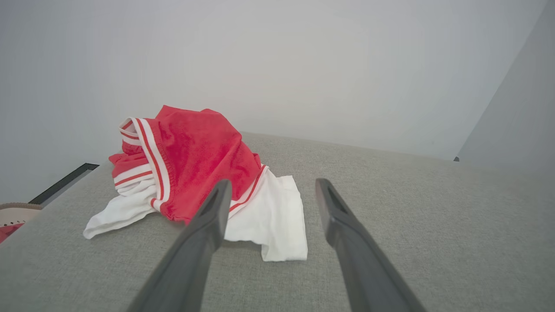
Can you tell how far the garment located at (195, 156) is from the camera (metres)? 0.269 metres
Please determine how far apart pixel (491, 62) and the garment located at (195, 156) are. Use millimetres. 775 millimetres
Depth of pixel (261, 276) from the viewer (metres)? 0.201 metres
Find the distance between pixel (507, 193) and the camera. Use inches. 13.4 inches
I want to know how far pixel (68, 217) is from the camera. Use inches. 9.9 inches
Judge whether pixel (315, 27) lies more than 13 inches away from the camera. yes
